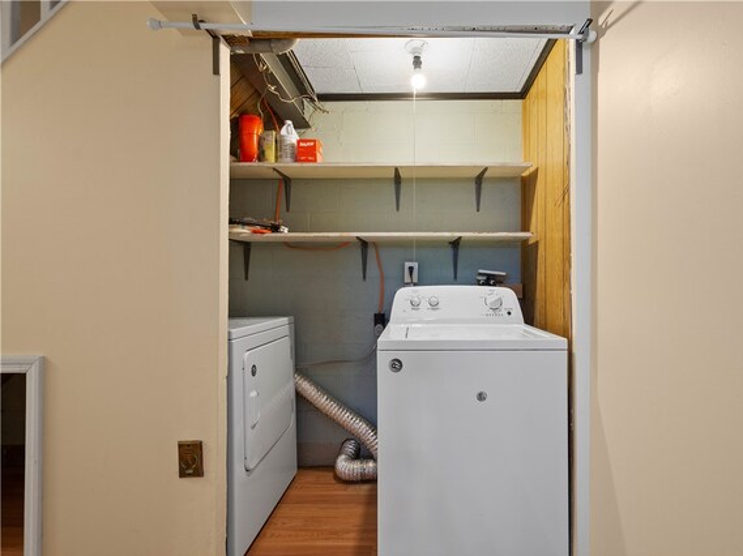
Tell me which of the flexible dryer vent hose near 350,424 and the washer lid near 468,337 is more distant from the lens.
the flexible dryer vent hose
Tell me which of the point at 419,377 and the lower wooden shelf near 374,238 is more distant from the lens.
the lower wooden shelf near 374,238
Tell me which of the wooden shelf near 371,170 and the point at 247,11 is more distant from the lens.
the wooden shelf near 371,170
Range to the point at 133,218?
1.58 m
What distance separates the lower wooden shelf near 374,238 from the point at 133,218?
1.03 m
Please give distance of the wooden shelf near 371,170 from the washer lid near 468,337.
1.04 m
